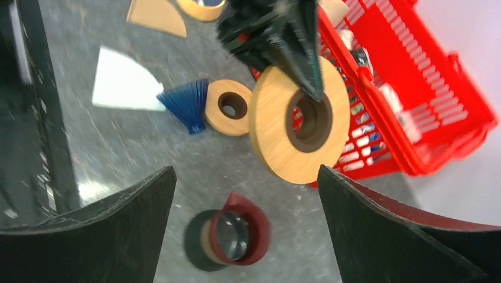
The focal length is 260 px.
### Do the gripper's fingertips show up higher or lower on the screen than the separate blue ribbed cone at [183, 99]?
lower

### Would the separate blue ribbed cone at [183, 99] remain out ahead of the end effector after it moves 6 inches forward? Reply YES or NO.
YES

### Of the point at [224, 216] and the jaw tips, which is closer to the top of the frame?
the jaw tips

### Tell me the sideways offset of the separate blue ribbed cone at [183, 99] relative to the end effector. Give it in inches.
left: 4.2

